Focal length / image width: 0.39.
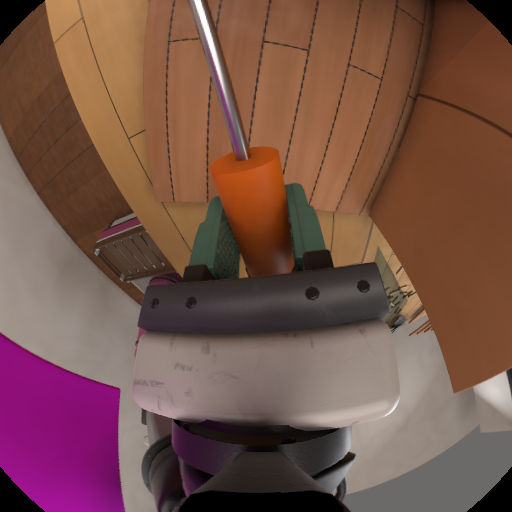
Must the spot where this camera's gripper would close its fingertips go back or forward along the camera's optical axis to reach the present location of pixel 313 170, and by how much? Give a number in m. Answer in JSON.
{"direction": "forward", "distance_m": 0.118}

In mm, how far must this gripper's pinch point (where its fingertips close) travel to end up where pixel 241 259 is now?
273

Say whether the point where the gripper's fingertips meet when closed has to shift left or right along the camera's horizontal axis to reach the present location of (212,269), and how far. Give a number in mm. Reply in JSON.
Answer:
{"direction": "left", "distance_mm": 22}

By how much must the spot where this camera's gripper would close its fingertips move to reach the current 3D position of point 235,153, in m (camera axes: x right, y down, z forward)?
(-0.013, -0.020, -0.042)

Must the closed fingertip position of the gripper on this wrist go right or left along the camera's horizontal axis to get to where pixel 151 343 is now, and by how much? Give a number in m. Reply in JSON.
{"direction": "left", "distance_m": 0.042}

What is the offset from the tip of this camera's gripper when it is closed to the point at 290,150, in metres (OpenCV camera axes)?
(0.040, -0.104, 0.096)

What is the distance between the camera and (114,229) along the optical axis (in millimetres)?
953

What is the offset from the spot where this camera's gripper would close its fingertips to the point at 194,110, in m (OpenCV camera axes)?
(-0.072, -0.135, 0.048)

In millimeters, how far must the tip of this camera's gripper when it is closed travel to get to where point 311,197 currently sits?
180

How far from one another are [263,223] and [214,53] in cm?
8.5

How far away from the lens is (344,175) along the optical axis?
25.2 cm

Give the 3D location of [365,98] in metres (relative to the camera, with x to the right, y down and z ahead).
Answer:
(0.136, -0.195, 0.166)

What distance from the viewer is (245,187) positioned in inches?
3.31

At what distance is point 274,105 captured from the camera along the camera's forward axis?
0.181 meters

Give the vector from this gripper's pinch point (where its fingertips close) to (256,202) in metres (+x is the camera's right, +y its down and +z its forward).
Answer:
(-0.003, 0.004, -0.038)

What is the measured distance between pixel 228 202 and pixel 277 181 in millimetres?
25

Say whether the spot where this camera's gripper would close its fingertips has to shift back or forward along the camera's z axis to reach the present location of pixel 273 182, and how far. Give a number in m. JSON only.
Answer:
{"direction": "back", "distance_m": 0.041}

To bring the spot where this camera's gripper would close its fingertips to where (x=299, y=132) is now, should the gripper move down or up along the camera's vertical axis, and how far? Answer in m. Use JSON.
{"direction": "up", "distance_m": 0.121}

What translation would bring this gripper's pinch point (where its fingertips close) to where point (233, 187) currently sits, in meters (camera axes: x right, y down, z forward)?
(-0.013, -0.001, -0.043)

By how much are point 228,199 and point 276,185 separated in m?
0.024
